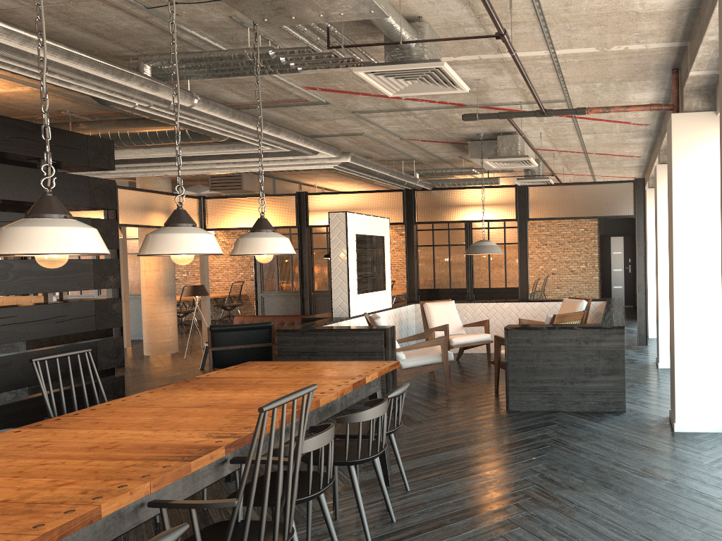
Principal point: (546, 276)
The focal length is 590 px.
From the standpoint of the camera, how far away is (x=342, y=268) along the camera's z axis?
23.4 feet

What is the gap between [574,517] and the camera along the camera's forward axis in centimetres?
338

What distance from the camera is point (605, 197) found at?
31.9 feet

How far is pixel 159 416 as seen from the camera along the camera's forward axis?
2.79 metres

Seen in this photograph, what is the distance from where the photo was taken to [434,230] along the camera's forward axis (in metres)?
11.2

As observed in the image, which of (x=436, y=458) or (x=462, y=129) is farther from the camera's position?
(x=462, y=129)

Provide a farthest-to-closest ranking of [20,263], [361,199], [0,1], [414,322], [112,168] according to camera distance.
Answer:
[361,199] → [414,322] → [112,168] → [20,263] → [0,1]

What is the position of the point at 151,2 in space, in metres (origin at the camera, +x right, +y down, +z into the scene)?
(-2.40, -1.66, 3.55)

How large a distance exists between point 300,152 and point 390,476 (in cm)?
412

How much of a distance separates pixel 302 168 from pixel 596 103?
13.1ft

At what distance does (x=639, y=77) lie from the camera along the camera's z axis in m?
5.29

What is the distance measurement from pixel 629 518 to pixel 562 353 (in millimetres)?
2416

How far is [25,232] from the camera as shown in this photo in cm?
206

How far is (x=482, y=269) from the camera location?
11.1 meters

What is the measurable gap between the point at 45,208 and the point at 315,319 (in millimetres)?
5211

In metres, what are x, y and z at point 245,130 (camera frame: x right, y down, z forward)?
(-2.74, -1.32, 5.32)

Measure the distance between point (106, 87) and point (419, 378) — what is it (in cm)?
454

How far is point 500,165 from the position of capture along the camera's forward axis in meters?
7.72

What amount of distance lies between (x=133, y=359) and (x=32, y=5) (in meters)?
7.54

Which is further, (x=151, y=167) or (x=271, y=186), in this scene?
(x=271, y=186)

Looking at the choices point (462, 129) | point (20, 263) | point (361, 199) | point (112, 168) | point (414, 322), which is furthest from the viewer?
point (361, 199)

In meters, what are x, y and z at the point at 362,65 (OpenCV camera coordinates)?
(-1.32, -1.50, 4.16)

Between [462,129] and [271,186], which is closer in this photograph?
[462,129]
